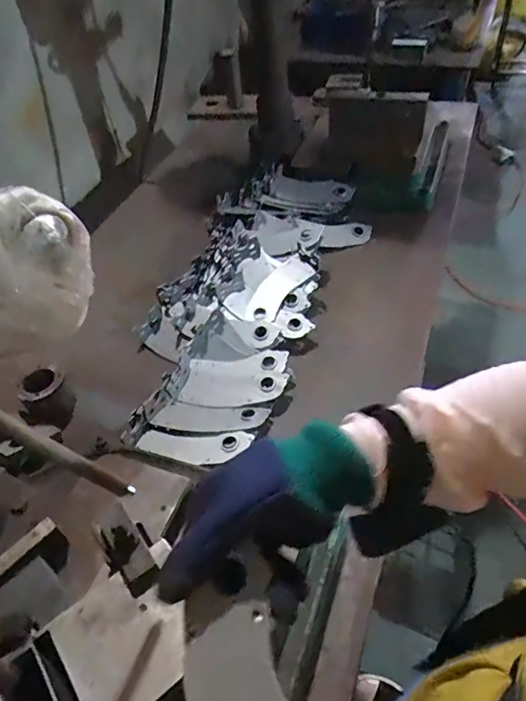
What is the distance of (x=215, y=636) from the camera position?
0.316 metres

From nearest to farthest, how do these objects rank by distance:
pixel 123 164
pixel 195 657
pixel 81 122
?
1. pixel 195 657
2. pixel 81 122
3. pixel 123 164

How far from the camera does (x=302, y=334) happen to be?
2.838 feet

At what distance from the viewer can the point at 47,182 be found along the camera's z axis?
63.92 inches

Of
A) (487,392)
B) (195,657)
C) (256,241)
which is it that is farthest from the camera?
(256,241)

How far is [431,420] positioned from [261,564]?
152 mm

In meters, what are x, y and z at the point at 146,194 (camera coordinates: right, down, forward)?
(-0.265, -0.356, 1.160)

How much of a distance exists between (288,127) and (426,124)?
0.331m

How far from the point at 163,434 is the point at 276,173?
2.168 ft

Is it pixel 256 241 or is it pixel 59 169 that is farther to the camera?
pixel 59 169

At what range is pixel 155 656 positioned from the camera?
445mm

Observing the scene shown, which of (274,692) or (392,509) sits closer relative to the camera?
(274,692)

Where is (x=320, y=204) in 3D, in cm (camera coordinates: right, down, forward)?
(12.3, -31.2, 108.8)

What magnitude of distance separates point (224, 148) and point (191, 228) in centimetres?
29.0

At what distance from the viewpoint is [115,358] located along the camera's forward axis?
0.895m

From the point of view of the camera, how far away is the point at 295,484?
0.330 m

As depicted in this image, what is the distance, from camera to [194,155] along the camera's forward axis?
135.9 centimetres

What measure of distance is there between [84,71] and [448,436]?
5.410 feet

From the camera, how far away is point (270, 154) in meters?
1.335

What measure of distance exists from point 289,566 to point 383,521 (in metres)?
0.087

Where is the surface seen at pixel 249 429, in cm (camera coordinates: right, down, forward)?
(-2.1, 11.7, 75.4)

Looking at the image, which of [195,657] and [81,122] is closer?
[195,657]

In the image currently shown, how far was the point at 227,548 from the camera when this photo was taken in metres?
0.328
